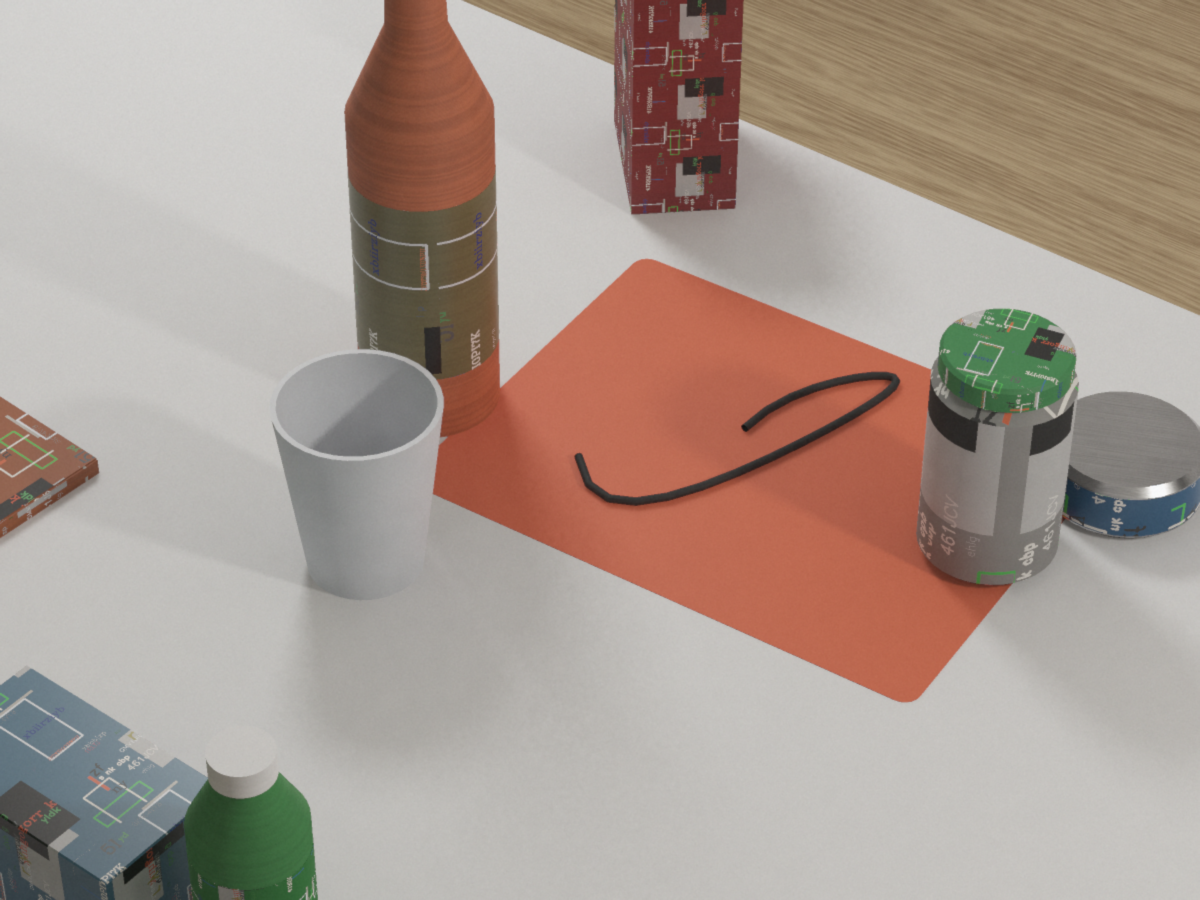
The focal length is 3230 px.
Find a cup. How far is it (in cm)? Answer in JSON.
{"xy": [360, 496], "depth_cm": 157.5}
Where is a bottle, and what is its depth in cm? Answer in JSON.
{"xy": [249, 825], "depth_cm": 136.2}
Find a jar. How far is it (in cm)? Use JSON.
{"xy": [997, 446], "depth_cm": 157.5}
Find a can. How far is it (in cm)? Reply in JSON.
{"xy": [1132, 466], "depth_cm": 166.0}
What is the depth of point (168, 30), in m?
2.027
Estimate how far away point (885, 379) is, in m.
1.765
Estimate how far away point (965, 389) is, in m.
1.566
